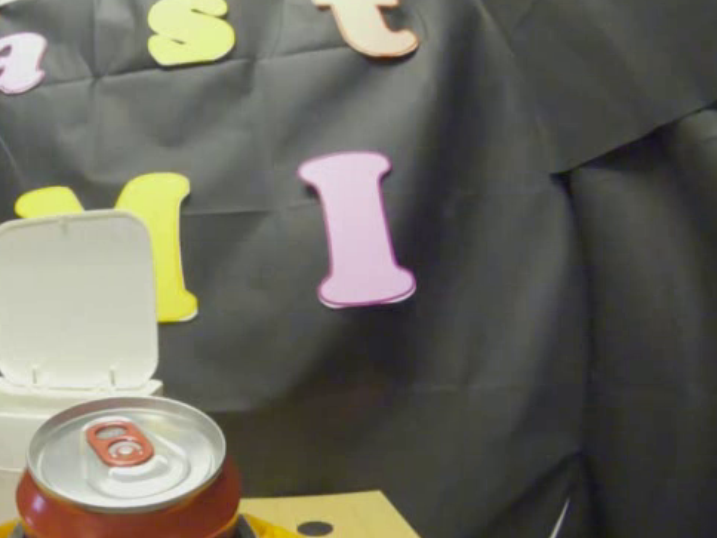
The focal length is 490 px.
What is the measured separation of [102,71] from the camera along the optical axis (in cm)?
82.6

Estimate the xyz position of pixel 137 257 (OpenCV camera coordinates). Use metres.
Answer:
(-0.208, -0.015, 0.411)

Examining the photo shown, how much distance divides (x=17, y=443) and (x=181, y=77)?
86.1cm

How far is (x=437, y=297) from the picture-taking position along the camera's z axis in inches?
31.87

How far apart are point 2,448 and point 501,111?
98.2 cm

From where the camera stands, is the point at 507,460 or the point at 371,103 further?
the point at 371,103

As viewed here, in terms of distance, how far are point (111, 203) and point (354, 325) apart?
494 mm

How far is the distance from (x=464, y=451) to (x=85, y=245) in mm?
714

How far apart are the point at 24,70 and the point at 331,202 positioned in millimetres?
774

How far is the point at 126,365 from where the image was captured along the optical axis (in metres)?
0.40

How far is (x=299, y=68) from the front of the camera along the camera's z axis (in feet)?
2.86

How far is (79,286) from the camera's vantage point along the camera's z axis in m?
0.40

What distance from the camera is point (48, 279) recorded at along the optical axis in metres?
0.40

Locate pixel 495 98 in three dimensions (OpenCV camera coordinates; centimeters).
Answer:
(32.0, -38.0, 88.4)

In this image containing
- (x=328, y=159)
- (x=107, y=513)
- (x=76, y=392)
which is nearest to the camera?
(x=107, y=513)

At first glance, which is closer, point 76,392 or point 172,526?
point 172,526

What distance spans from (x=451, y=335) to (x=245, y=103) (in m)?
0.61

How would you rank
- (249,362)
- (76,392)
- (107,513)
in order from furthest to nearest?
(249,362) > (76,392) > (107,513)

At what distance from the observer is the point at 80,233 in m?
0.41

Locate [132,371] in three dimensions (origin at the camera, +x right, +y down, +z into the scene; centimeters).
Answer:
(-21.2, 11.2, 40.2)

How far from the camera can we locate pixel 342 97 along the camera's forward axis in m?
0.87

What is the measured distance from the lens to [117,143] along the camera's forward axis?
2.606 feet
